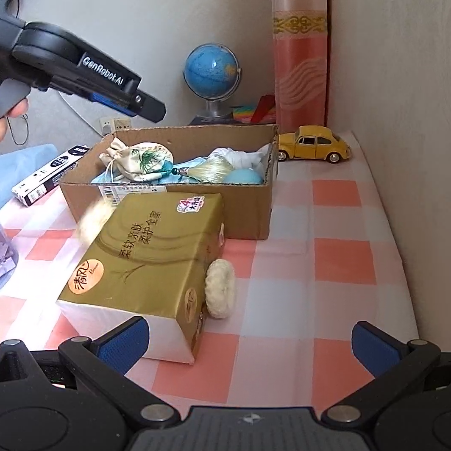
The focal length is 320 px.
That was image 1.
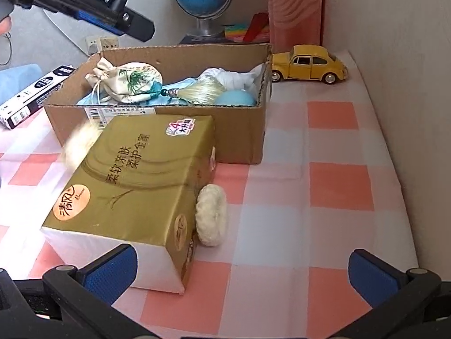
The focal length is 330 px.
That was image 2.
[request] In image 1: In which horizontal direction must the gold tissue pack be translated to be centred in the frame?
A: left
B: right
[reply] B
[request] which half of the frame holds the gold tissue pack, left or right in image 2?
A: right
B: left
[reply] B
